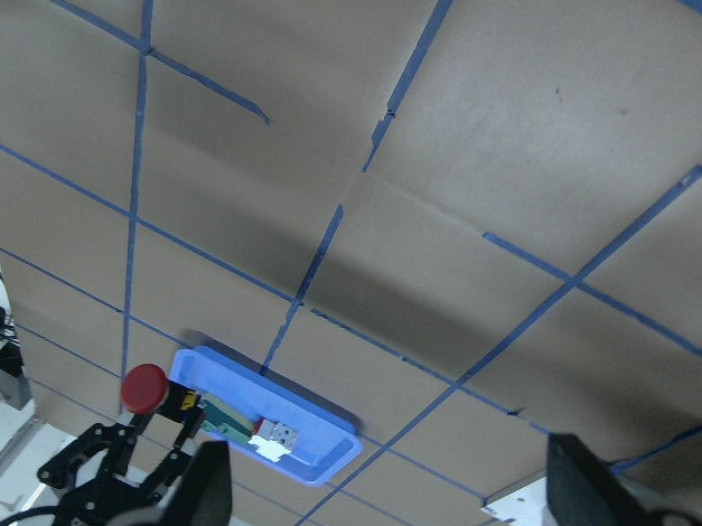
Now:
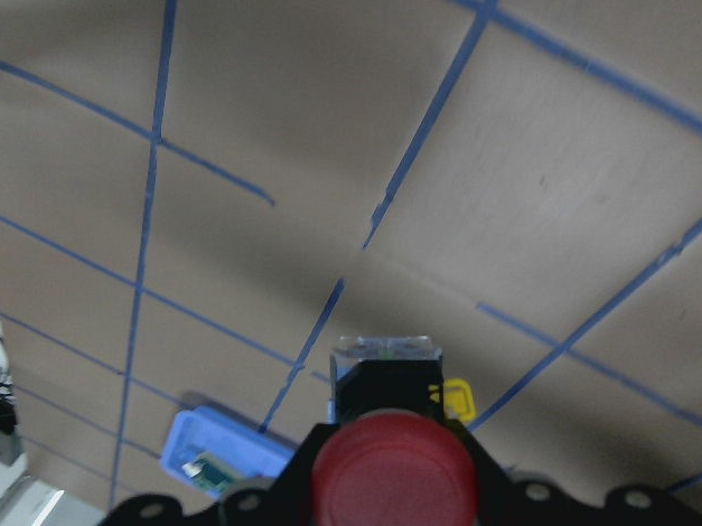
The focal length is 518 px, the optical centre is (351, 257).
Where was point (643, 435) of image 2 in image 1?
[654, 378]
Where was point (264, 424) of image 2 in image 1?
[265, 364]
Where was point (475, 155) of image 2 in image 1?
[485, 59]
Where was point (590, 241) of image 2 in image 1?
[608, 159]
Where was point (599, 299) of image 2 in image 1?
[615, 226]
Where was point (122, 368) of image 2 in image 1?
[121, 306]
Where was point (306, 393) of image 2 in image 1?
[305, 332]
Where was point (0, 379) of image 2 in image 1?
[5, 321]
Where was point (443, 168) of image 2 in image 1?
[450, 76]
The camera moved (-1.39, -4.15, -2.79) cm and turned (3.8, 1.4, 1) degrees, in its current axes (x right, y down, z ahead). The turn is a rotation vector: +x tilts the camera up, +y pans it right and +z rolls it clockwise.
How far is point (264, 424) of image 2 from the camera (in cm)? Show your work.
In image 1: (265, 364)
Lens distortion: small
Corrected for the turn = (265, 364) rotated by (-3.8, -1.4, -1) degrees = (253, 403)
Parallax in y = 403 − 424 = -21 px
Pixels from centre = 403 − 257 = 146 px
Depth = (focal length × move down − pixels from centre × move ahead) / parallax = (518 × (-4.15) − 146 × (-2.79)) / (-21) = (-2149.7 − (-407.34)) / (-21) = -1742.36 / (-21) = 83.0 cm
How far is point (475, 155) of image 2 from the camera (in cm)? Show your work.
In image 1: (485, 59)
Lens distortion: small
Corrected for the turn = (485, 59) rotated by (-3.8, -1.4, -1) degrees = (466, 96)
Parallax in y = 96 − 155 = -59 px
Pixels from centre = 96 − 257 = -161 px
Depth = (focal length × move down − pixels from centre × move ahead) / parallax = (518 × (-4.15) − (-161) × (-2.79)) / (-59) = (-2149.7 − 449.19) / (-59) = -2598.89 / (-59) = 44.0 cm
